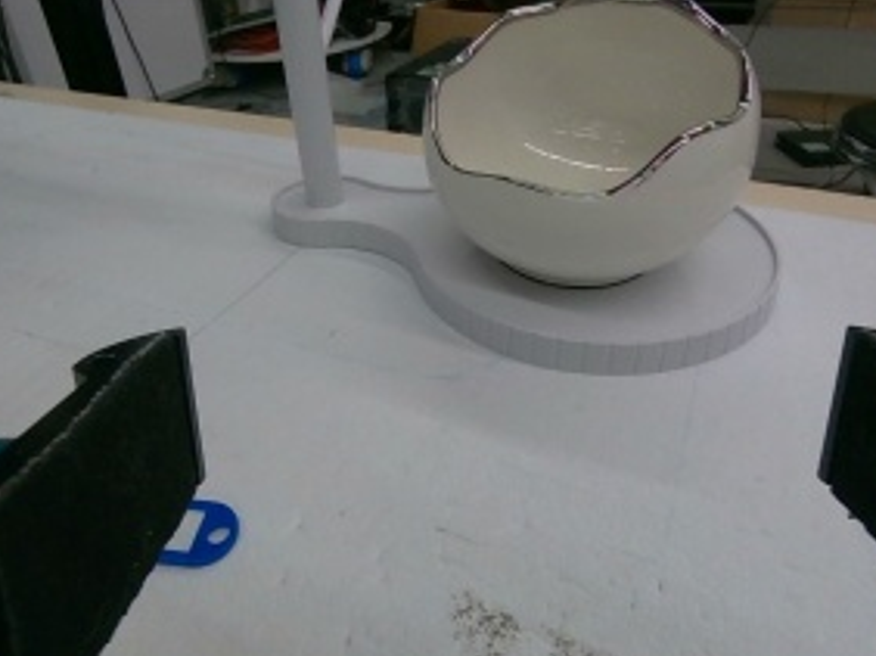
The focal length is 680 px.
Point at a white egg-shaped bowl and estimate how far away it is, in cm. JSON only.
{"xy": [591, 116], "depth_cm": 31.7}
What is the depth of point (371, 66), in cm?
286.0
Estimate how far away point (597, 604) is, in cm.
18.5
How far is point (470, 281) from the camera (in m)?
0.294
